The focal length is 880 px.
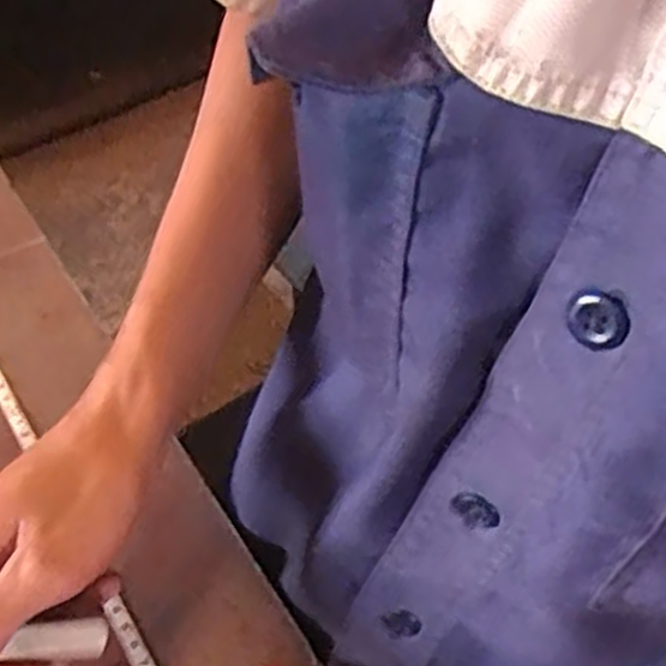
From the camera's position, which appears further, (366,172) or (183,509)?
(183,509)

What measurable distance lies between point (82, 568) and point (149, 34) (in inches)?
82.46

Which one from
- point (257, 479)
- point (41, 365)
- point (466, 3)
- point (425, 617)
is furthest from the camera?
point (41, 365)

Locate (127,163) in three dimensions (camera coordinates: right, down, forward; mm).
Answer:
(-501, -406, 2141)

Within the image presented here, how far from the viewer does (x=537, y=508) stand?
0.250 m

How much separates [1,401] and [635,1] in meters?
0.392

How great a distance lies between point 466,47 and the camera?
189 millimetres

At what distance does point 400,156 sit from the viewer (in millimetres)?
213

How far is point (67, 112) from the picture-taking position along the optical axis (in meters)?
2.031

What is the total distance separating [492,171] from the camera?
20.7 centimetres

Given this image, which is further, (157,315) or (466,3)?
(157,315)

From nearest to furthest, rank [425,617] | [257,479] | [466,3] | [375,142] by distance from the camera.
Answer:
[466,3]
[375,142]
[425,617]
[257,479]

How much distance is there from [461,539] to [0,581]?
0.161 metres

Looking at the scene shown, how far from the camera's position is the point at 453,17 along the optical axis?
0.629ft

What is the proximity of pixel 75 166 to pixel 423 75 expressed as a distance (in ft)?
6.476

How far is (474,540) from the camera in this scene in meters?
0.282

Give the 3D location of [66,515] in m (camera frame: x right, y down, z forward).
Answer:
(-0.096, 0.066, 0.303)

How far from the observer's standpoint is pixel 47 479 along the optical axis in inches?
12.19

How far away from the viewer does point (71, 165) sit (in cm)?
203.3

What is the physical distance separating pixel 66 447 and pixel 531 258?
0.188m

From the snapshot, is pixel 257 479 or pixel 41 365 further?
pixel 41 365

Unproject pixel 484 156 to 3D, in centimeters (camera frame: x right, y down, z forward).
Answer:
(3.2, -3.8, 20.4)

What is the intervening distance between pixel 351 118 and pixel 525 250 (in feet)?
0.169
